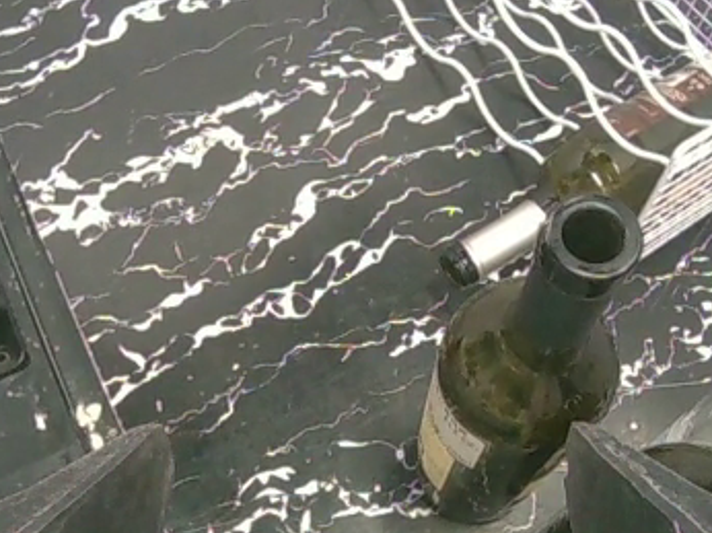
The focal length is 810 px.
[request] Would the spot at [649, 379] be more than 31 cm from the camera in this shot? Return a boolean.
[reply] True
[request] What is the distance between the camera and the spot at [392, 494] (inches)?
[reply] 19
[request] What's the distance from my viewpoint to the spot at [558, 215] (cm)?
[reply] 24
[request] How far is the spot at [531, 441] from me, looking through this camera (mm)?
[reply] 312
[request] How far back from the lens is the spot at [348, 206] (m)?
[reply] 0.58
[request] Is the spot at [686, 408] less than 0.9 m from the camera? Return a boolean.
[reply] True
